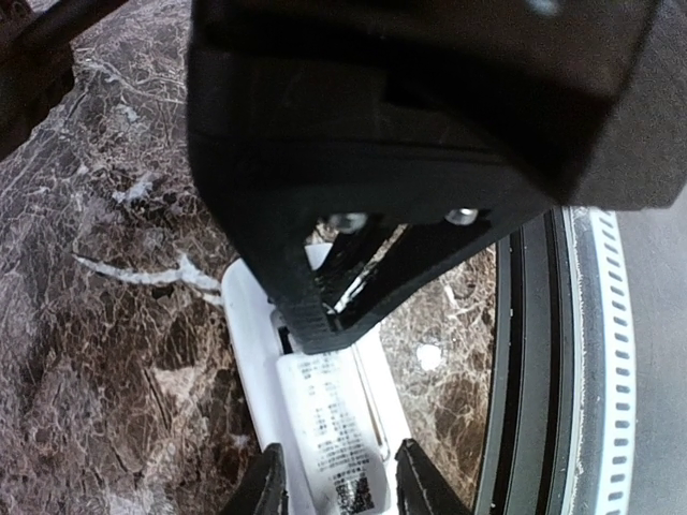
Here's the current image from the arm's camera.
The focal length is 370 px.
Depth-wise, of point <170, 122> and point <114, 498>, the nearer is point <114, 498>.
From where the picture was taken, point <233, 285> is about 11.8 centimetres away.
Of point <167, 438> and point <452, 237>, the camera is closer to point <452, 237>.
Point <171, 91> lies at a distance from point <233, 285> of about 11.4 centimetres.
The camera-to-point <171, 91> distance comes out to 16.1 centimetres.
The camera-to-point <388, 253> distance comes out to 8.8 centimetres.
